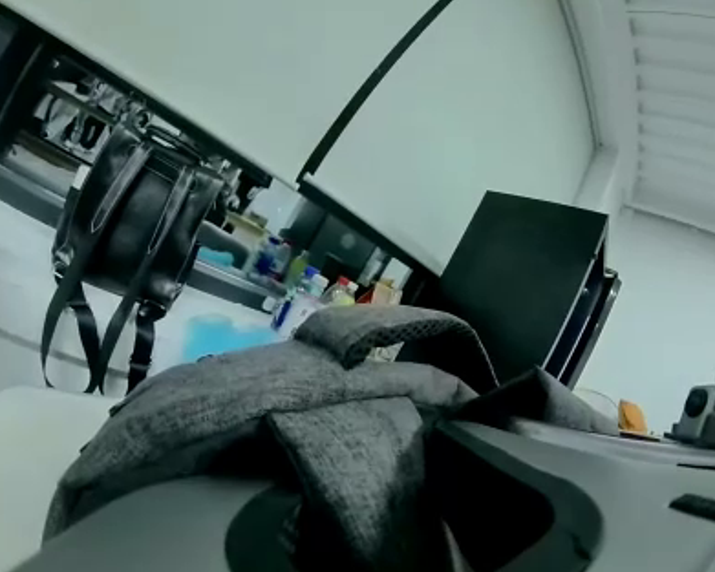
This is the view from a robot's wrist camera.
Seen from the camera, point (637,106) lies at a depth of 124.6 centimeters.
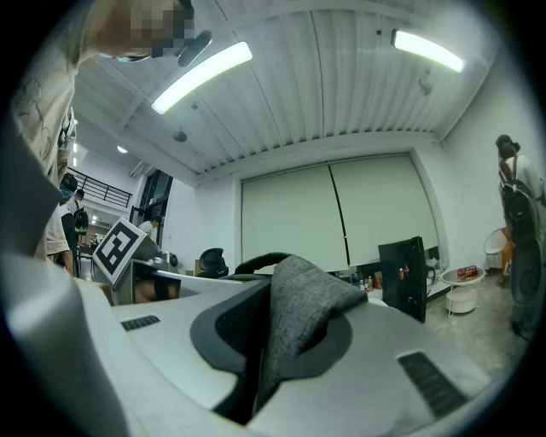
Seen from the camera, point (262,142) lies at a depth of 204.6 centimeters.
